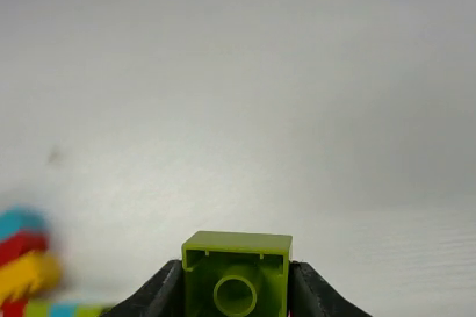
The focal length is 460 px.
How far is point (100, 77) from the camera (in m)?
0.36
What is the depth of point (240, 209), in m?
0.33
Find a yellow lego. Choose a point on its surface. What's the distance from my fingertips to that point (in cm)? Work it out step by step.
Where the fingertips would meet: at (237, 272), depth: about 14.9 cm
Yellow lego: at (30, 274), depth: about 32.0 cm
Ahead = object depth - fingertip depth = 32.0 - 14.9 = 17.1 cm
Right of the fingertips: about -14.5 cm
Down from the fingertips: about 2.6 cm
Distance = sqrt(ahead^2 + right^2 + down^2) = sqrt(17.1^2 + (-14.5)^2 + 2.6^2) = 22.6 cm
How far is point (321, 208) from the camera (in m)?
0.32
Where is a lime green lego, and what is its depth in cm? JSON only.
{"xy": [235, 271], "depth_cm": 13.2}
